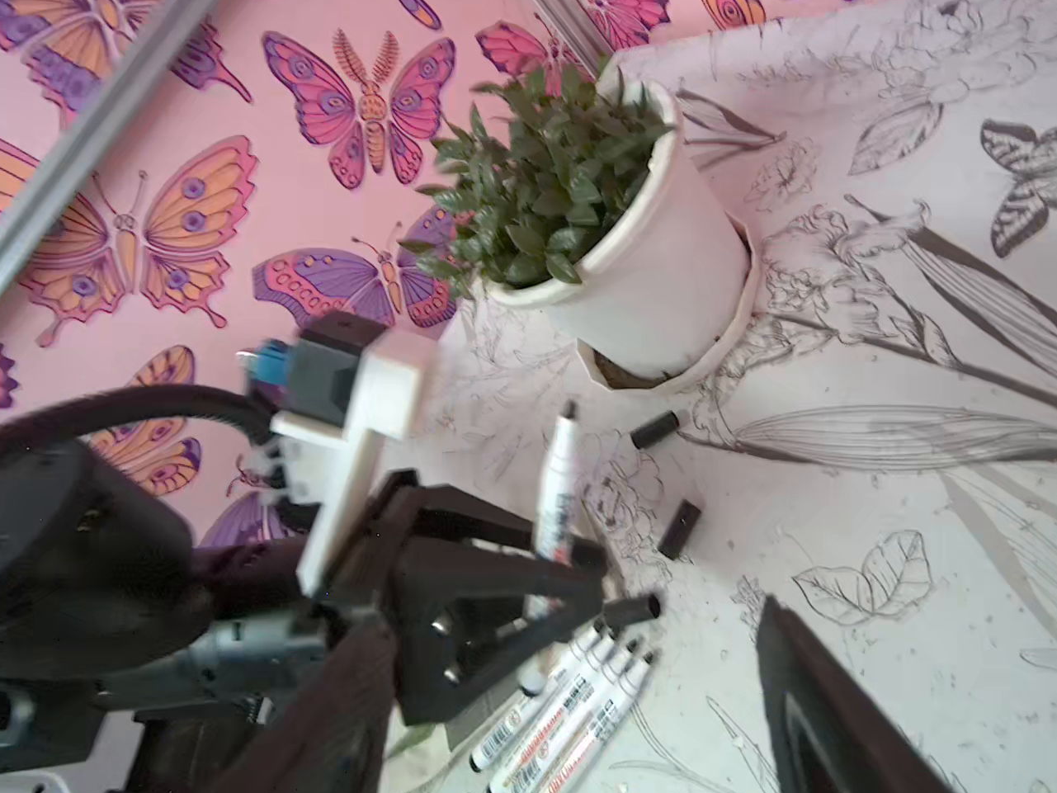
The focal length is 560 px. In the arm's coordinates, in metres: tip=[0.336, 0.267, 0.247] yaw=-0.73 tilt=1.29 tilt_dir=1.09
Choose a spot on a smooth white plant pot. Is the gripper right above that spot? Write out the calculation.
Smooth white plant pot: pixel (653, 291)
Spot straight below the gripper: (936, 773)
Gap right in the picture ≈ -0.049 m
Gap up in the picture ≈ 0.224 m
Picture right, in the arm's axes = (cos(yaw), sin(yaw)) = (cos(-0.73), sin(-0.73)) = (0.745, -0.667)
Picture up, in the arm's axes = (-sin(yaw), cos(yaw)) = (0.667, 0.745)
Move = gap right * picture right + gap up * picture up = -0.049 * (0.745, -0.667) + 0.224 * (0.667, 0.745) = (0.113, 0.200) m
Goal = tip + move = (0.336, 0.267) + (0.113, 0.200) = (0.449, 0.467) m
Length of the move = sqrt(0.113^2 + 0.200^2) = 0.230 m
Lined up (within 0.02 m)? 0.230 >= 0.02, so no
